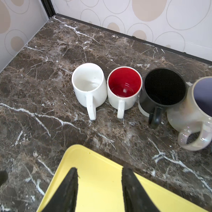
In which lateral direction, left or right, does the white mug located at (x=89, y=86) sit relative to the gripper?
left

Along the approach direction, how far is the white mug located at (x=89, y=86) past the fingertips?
roughly 284 millimetres

